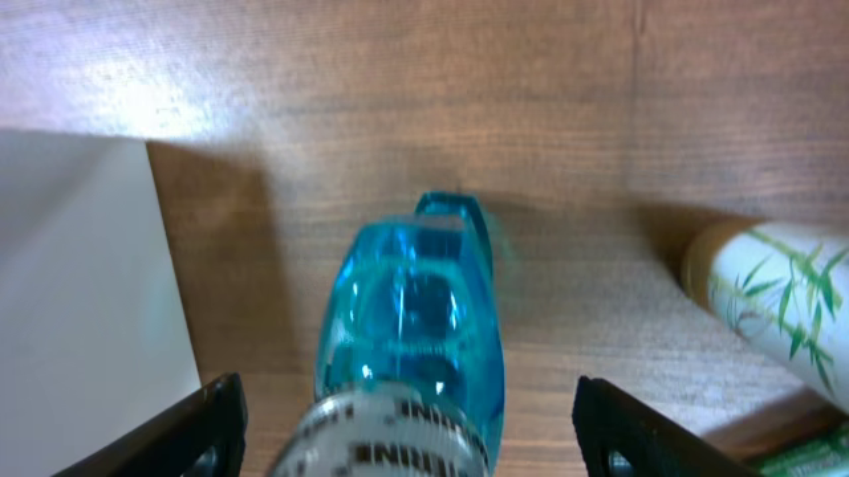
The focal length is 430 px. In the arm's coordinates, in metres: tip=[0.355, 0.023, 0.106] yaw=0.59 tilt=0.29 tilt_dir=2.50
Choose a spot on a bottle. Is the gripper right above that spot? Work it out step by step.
Bottle: pixel (411, 358)
Going straight down, the gripper lands at: (445, 271)
Gap right in the image ≈ -0.001 m
Gap up in the image ≈ 0.011 m (measured parallel to the ground, though from here the point appears below the landing spot)
Image right, in the arm's axes = (cos(yaw), sin(yaw)) = (cos(0.59), sin(0.59)) = (0.831, 0.556)
Image up, in the arm's axes = (-sin(yaw), cos(yaw)) = (-0.556, 0.831)
Move = gap right × image right + gap up × image up = -0.001 × (0.831, 0.556) + 0.011 × (-0.556, 0.831) = (-0.007, 0.009) m
Target = tip + move = (0.355, 0.023) + (-0.007, 0.009) = (0.348, 0.032) m
Distance to move = √((-0.007)² + 0.009²) = 0.011 m
Lined up (within 0.02 m)? 0.011 < 0.02, so yes
